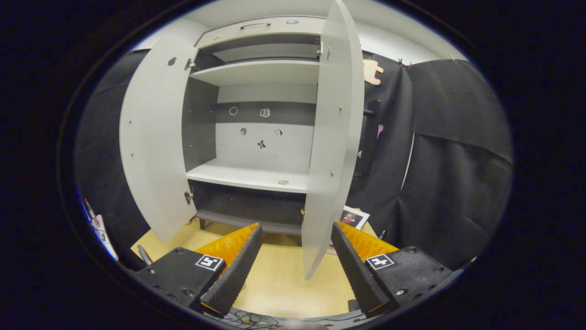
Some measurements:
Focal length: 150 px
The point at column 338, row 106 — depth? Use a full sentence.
From where the picture was taken, the point at column 338, row 106 is about 7.2 in away.

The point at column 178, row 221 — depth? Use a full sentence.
From where the picture was taken, the point at column 178, row 221 is about 15.9 in away.

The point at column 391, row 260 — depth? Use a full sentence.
From where the picture was taken, the point at column 391, row 260 is about 2.2 in away.

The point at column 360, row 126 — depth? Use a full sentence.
From where the picture was taken, the point at column 360, row 126 is about 5.7 in away.

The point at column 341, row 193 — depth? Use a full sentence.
From where the picture was taken, the point at column 341, row 193 is about 6.9 in away.

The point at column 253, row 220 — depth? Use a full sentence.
From where the picture was taken, the point at column 253, row 220 is about 24.2 in away.

